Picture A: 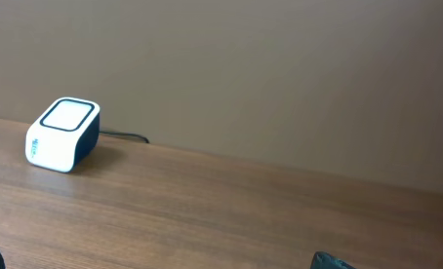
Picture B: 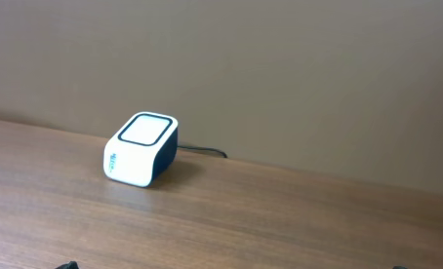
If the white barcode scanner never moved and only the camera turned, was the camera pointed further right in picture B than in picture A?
no
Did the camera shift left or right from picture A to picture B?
left
